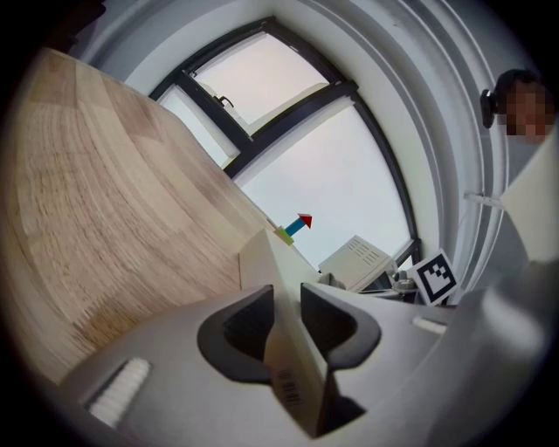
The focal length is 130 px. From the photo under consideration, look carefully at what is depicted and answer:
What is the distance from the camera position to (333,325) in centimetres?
6.9

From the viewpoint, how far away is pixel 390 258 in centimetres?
36.7

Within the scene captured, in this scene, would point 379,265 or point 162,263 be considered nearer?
point 162,263

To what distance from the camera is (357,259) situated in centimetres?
47.9

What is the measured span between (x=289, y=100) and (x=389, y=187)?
1.029 meters

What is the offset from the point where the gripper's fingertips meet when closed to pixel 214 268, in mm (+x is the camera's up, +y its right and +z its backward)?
(4, -81, -18)

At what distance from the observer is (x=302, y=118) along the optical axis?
25.44 inches

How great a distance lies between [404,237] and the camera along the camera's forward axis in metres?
1.123

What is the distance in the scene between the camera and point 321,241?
0.989 metres

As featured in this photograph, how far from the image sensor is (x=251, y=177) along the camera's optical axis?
816 mm

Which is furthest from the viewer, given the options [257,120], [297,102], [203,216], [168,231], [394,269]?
[257,120]

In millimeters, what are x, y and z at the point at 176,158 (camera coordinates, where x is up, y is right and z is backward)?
(125, -206, -202)

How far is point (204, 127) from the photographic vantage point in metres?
0.646

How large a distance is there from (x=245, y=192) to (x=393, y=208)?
1.268m

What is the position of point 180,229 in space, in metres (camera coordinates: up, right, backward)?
(-0.007, -0.109, -0.120)

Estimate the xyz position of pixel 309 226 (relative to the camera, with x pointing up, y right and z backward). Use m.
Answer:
(-0.013, 0.083, -0.390)

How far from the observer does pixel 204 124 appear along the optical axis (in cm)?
63.9

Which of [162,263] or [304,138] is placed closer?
[162,263]

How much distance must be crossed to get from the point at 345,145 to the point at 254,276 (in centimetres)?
102.1

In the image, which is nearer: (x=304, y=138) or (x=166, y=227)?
(x=166, y=227)

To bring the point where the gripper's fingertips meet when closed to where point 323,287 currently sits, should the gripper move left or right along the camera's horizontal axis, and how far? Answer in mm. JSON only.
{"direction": "right", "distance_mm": 26}

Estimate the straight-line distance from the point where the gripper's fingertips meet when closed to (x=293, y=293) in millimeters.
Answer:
17

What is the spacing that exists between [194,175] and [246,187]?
0.618 m

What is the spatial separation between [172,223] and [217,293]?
0.284 feet

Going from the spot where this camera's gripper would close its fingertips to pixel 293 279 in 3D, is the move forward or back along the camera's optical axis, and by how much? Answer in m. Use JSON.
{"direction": "forward", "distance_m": 0.026}

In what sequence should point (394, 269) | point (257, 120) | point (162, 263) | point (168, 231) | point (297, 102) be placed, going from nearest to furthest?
point (162, 263), point (168, 231), point (394, 269), point (297, 102), point (257, 120)

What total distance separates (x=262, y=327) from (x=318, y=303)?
0.049 metres
